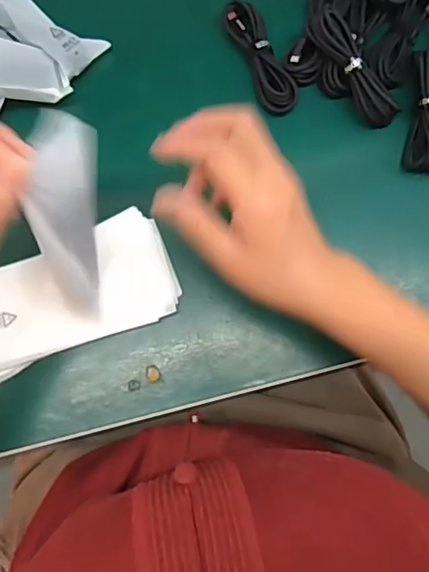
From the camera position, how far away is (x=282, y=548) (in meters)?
0.242

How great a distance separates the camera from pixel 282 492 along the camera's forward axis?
26.4 centimetres

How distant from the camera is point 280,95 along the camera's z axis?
418mm

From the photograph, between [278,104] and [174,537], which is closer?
[174,537]

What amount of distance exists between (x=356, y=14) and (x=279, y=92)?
0.109 metres

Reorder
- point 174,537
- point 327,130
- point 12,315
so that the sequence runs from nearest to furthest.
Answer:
point 174,537
point 12,315
point 327,130

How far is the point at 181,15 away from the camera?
0.458 m

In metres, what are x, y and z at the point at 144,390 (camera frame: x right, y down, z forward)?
(-0.053, 0.077, 0.398)

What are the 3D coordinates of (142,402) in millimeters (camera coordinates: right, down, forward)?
(-54, 85, 396)

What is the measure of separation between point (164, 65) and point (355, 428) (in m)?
0.376

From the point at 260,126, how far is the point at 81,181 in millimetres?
116

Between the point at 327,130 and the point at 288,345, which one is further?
the point at 327,130

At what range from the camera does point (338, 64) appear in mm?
408

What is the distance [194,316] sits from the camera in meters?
0.405

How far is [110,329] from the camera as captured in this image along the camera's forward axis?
402mm

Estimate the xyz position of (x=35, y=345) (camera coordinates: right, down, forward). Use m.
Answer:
(-0.139, 0.044, 0.400)

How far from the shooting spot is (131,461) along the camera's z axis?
0.393m

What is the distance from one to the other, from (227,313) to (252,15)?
0.869 ft

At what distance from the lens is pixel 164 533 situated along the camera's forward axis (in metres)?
0.250

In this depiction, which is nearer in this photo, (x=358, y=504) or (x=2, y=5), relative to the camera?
(x=358, y=504)

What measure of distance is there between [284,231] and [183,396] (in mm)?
168

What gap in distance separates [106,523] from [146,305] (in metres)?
0.167

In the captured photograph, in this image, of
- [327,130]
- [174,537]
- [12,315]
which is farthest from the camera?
[327,130]
